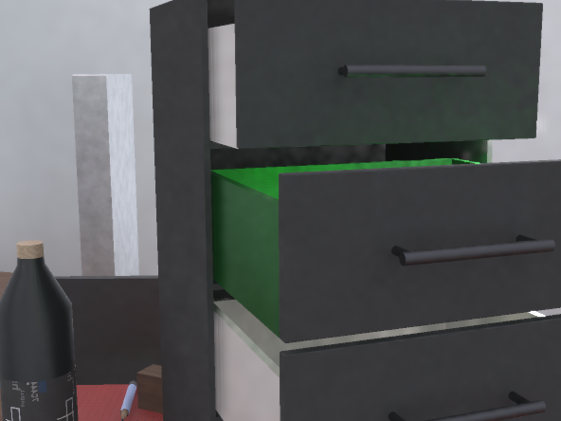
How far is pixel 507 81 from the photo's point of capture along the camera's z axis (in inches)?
31.61

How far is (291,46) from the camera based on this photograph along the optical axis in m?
0.720

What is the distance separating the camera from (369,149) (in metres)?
1.142

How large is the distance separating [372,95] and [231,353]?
0.286 metres

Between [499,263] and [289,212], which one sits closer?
[289,212]

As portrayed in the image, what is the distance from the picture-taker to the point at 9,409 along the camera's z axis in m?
0.958

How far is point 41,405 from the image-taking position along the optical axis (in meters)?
0.953

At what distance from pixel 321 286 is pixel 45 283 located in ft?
1.435

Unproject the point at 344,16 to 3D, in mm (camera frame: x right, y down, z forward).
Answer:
(58, -176, 733)

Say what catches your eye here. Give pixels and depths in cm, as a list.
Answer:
- marker (128, 400): 124.4 cm
- bottle (37, 362): 94.3 cm

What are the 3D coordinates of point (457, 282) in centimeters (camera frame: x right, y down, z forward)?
(15.1, 6.1, 68.7)

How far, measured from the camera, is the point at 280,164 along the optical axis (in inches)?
43.31

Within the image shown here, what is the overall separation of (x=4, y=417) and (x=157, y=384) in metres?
0.290

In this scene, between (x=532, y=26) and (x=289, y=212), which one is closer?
(x=289, y=212)

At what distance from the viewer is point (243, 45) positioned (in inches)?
27.76

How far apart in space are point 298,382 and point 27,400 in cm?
43.8

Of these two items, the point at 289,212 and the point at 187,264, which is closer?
the point at 289,212

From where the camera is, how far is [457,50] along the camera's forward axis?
0.778 metres
